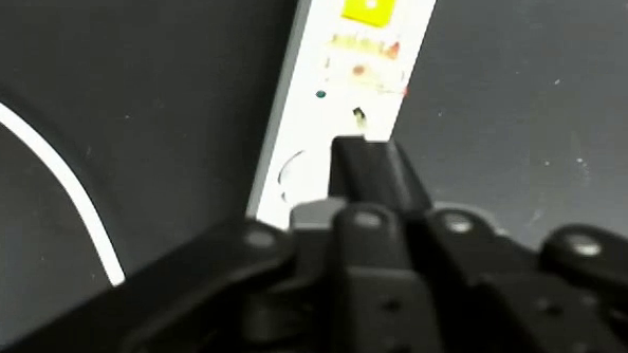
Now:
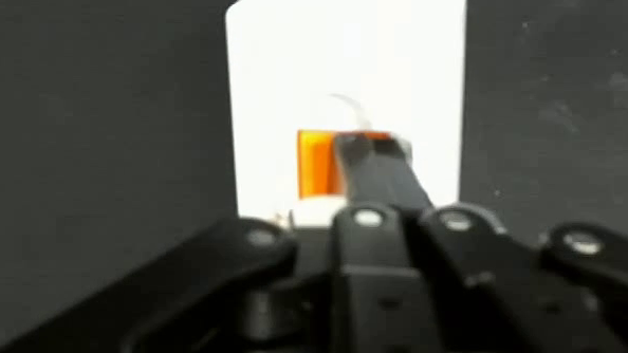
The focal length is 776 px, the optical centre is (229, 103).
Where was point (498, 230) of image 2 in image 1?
on the gripper
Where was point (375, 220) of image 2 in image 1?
on the gripper
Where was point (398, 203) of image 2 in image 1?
on the gripper
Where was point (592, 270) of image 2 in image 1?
on the gripper
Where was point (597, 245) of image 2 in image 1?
on the gripper
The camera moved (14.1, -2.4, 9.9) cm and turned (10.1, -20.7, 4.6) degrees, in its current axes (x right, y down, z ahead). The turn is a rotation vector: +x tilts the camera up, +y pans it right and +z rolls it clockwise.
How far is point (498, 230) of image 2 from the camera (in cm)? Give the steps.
In image 1: it moves with the camera, so can't triangulate
Depth ≈ 12.7 cm
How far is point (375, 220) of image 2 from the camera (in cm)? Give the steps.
In image 1: it moves with the camera, so can't triangulate
Depth ≈ 12.7 cm
